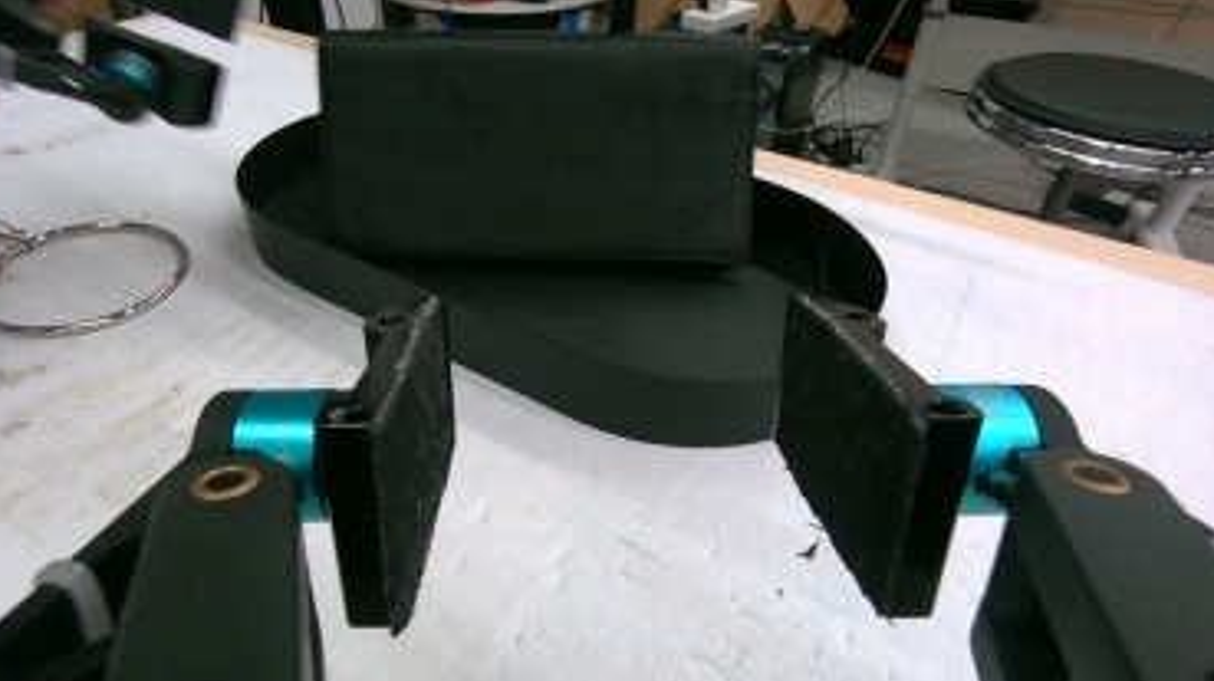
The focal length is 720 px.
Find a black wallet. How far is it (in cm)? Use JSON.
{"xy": [528, 146], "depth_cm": 30.5}
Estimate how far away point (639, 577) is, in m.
0.202
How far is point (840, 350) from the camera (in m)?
0.095
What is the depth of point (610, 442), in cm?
24.1
